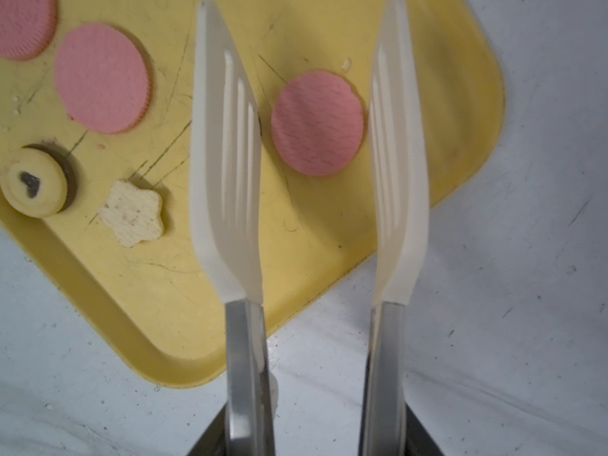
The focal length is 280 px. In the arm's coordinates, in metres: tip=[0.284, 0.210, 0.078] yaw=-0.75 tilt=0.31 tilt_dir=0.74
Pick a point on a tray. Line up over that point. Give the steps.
Tray: pixel (308, 243)
Where the gripper would land: (314, 329)
Gap right in the image ≈ -0.003 m
Gap up in the image ≈ 0.046 m
Image right, in the arm's axes = (cos(yaw), sin(yaw)) = (cos(-0.75), sin(-0.75)) = (0.732, -0.682)
Image up, in the arm's axes = (-sin(yaw), cos(yaw)) = (0.682, 0.732)
Move = gap right × image right + gap up × image up = -0.003 × (0.732, -0.682) + 0.046 × (0.682, 0.732) = (0.029, 0.036) m
New position = tip + move = (0.284, 0.210) + (0.029, 0.036) = (0.313, 0.246) m
Length of the move = √(0.029² + 0.036²) = 0.046 m
Lined up to begin with (within 0.02 m)? 0.046 ≥ 0.02, so no
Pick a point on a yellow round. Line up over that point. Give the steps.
Yellow round: pixel (34, 181)
Where the gripper would land: (314, 329)
Gap right in the image ≈ -0.134 m
Gap up in the image ≈ 0.073 m
Image right, in the arm's axes = (cos(yaw), sin(yaw)) = (cos(-0.75), sin(-0.75)) = (0.732, -0.682)
Image up, in the arm's axes = (-sin(yaw), cos(yaw)) = (0.682, 0.732)
Move = gap right × image right + gap up × image up = -0.134 × (0.732, -0.682) + 0.073 × (0.682, 0.732) = (-0.048, 0.145) m
New position = tip + move = (0.284, 0.210) + (-0.048, 0.145) = (0.236, 0.355) m
Length of the move = √((-0.048)² + 0.145²) = 0.153 m
Lined up to begin with (within 0.02 m)? 0.153 ≥ 0.02, so no
